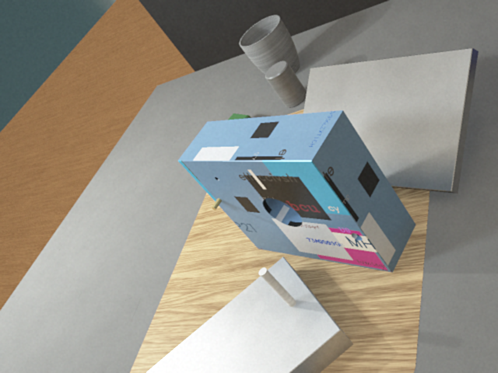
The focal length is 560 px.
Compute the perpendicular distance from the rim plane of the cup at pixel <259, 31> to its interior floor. About 6.8 cm.
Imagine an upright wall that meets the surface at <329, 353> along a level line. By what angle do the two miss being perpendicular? About 90°.
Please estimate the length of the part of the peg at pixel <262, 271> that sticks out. About 4.3 cm.
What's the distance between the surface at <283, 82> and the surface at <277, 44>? About 7.3 cm.
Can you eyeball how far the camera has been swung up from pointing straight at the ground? About 59°.
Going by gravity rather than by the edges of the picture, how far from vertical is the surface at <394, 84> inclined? About 57°.
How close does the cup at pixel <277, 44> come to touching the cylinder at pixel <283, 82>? About 3.7 cm.
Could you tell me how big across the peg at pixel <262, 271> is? About 0.7 cm.
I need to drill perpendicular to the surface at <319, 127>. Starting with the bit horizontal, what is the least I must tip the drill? About 90°.
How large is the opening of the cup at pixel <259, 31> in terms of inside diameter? About 5.9 cm.
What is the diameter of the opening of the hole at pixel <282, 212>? About 3.6 cm.
